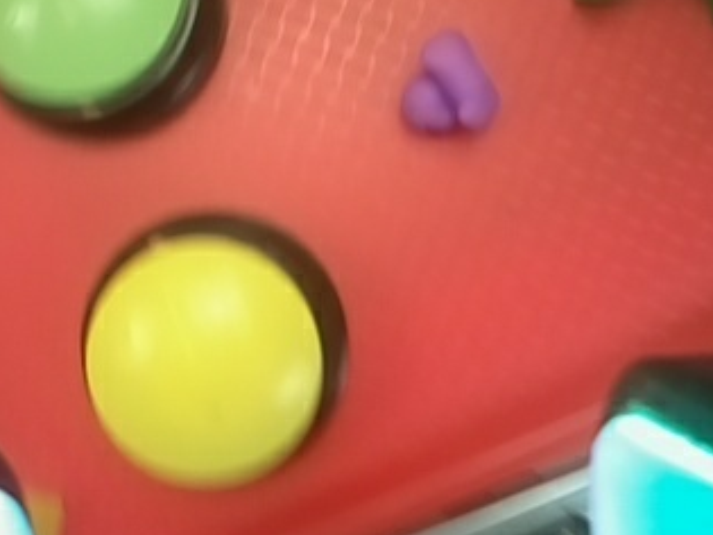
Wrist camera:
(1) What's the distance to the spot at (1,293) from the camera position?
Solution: 24.9 cm from the camera.
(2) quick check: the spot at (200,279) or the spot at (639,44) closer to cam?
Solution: The spot at (200,279) is closest.
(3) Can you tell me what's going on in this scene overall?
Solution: The camera looks down at a red, textured surface with a domed yellow button and part of a green one, both with dark rims. A small lumpy purple object lies near the top. Bright cyan shows at the lower right corner, and the picture is rather blurry.
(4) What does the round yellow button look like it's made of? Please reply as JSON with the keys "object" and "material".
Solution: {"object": "round yellow button", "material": "plastic"}
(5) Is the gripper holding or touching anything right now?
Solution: No, the gripper doesn't appear to be holding or touching anything.
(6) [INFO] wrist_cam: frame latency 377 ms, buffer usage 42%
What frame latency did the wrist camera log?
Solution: The log gives a frame latency of 377 ms.
